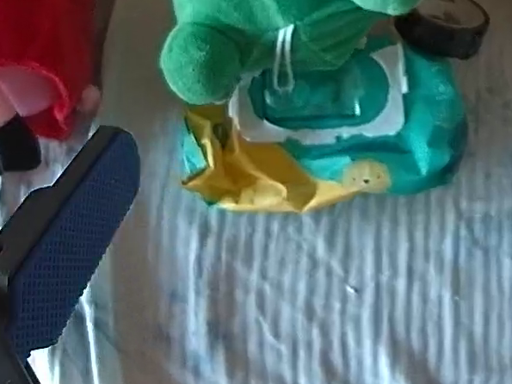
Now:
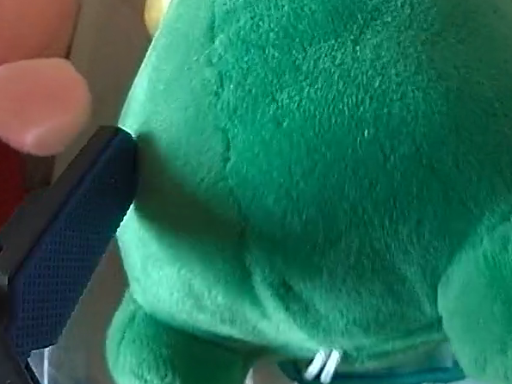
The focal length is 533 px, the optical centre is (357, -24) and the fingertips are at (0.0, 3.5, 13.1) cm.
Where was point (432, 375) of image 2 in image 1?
[348, 121]
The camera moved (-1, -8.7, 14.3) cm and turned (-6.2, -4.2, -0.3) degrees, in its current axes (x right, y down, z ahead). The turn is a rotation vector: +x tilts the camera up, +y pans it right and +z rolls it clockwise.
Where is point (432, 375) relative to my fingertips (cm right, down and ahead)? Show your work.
Same point in image 1: (348, 121)
Lens distortion: too large to triangulate
Depth by eye ~ 13.7 cm
Right of the camera ~ 2.5 cm
Down from the camera ~ 13.1 cm
Offset = (right, down, depth) - fingertips = (2.5, 13.1, 13.7) - (0.0, 3.5, 13.1) = (2.5, 9.6, 0.6) cm
Would closing now pinch that exact spot? no
